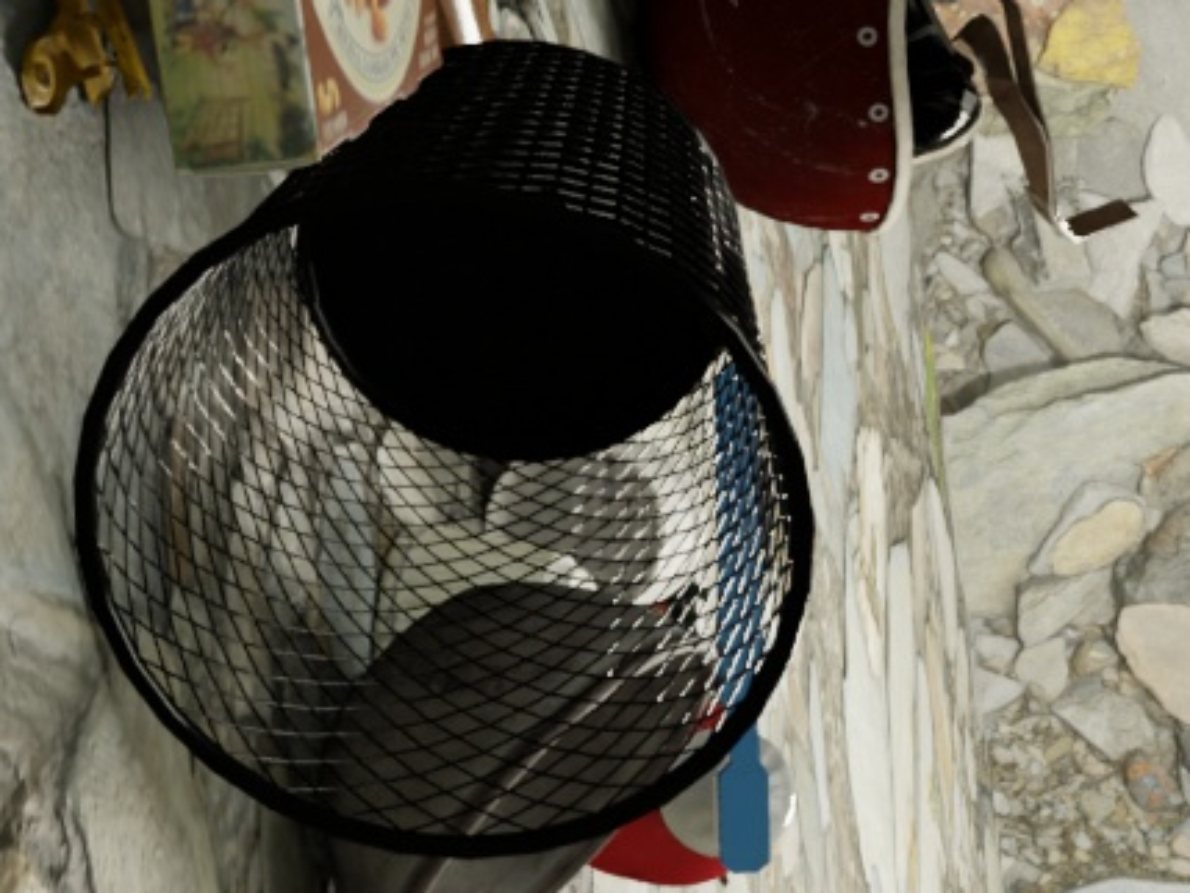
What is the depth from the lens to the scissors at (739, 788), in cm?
107.8
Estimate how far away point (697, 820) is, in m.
0.92
